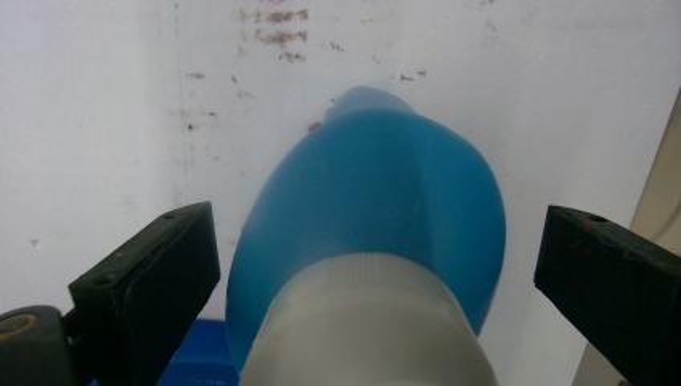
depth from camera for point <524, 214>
24.4 centimetres, roughly.
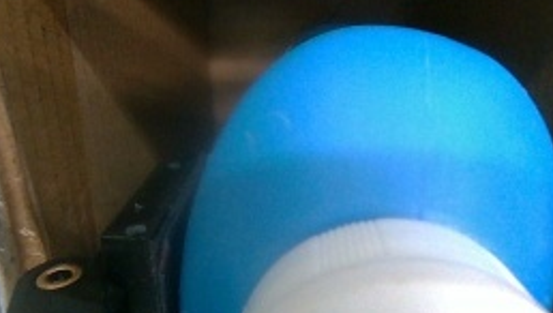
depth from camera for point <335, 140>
6.4 centimetres, roughly.
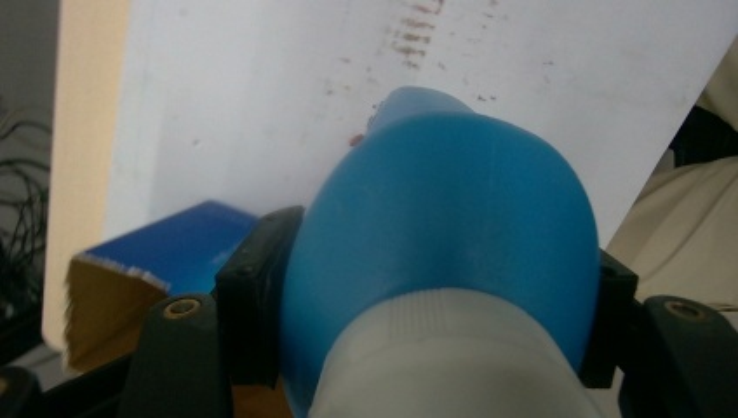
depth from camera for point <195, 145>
39.9 centimetres, roughly.
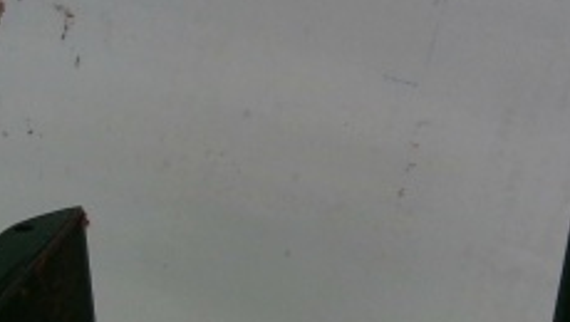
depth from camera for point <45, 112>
26.2 centimetres, roughly.
